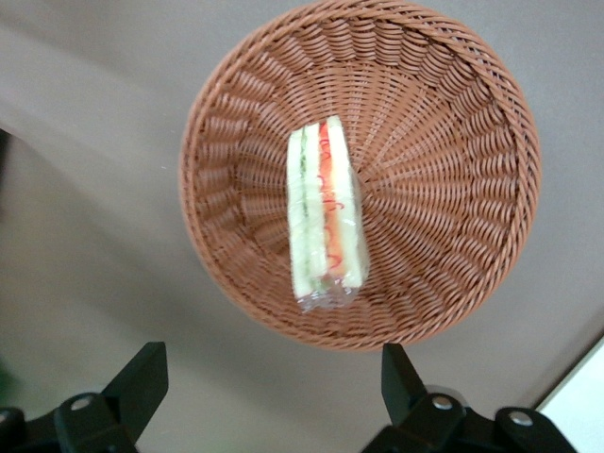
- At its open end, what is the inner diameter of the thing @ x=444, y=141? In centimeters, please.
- 27.4 cm
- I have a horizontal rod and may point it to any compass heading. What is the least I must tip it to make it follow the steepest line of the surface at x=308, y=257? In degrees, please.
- 38 deg
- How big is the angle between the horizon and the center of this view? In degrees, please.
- 71 deg
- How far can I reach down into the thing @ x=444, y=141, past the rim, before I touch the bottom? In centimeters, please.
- 4.4 cm
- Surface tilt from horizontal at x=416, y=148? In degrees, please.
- 7 deg
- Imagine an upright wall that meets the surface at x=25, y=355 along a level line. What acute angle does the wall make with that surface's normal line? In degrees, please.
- 0 deg
